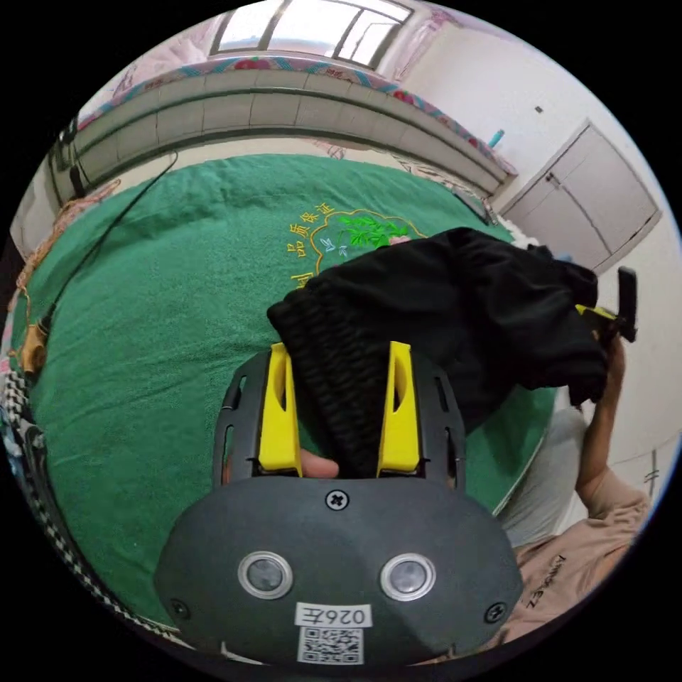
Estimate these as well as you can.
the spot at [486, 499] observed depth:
19.5 cm
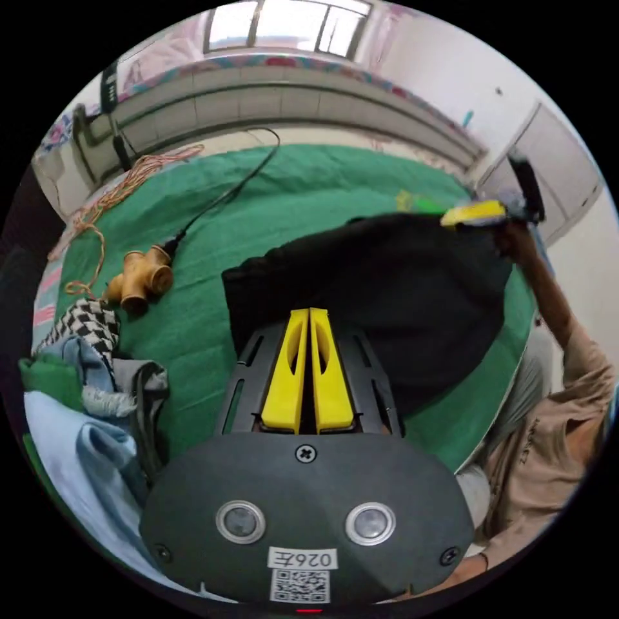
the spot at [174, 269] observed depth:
21.7 cm
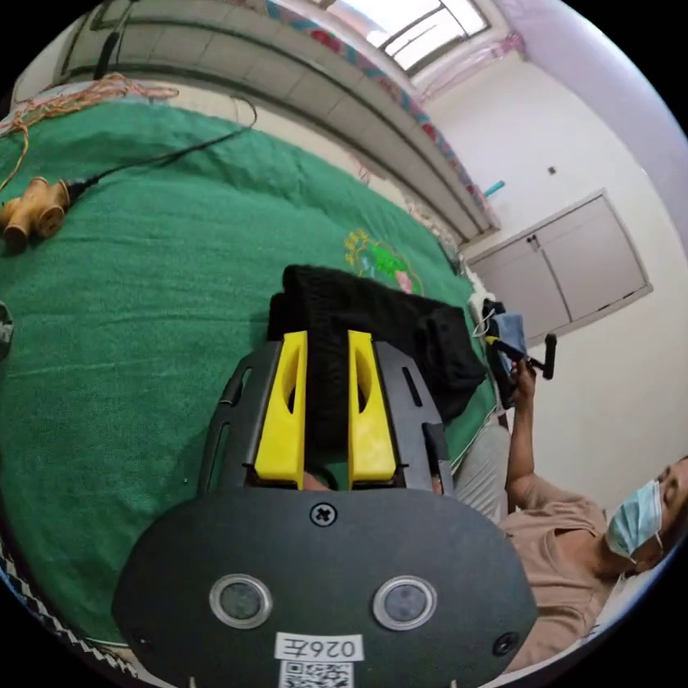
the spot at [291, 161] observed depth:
39.3 cm
